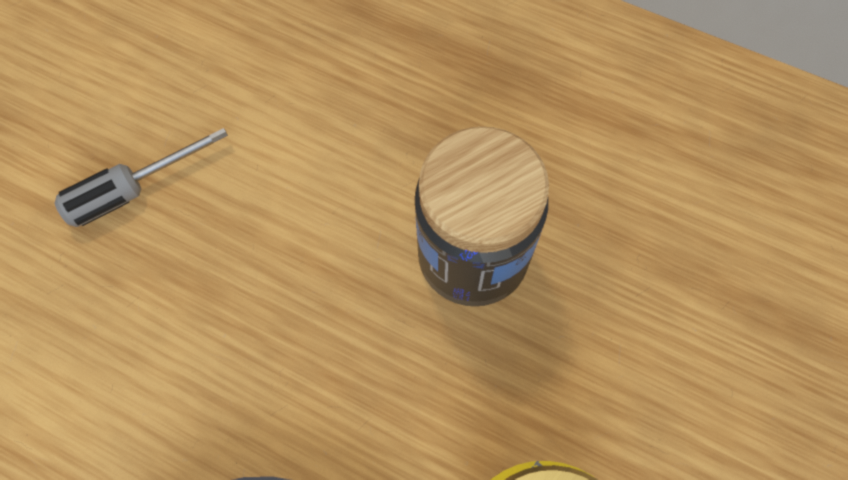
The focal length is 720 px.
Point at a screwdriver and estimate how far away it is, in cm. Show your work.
Position in the image: (116, 186)
Edge pixels: (60, 214), (225, 131)
Apparent span = sqrt((225 - 60)**2 + (214 - 131)**2) = 185 px
Physical span ~ 10.5 cm
Distance from the camera = focal length * physical span / apparent span = 720 * 10.5 / 185 = 40.9 cm
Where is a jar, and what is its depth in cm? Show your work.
Position in the image: (479, 214)
Edge pixels: (415, 198), (540, 233)
Apparent span = sqrt((540 - 415)**2 + (233 - 198)**2) = 130 px
Physical span ~ 6.1 cm
Distance from the camera = focal length * physical span / apparent span = 720 * 6.1 / 130 = 33.8 cm
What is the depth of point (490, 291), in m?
0.377
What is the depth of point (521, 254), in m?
0.339
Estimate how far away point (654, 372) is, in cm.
39.3
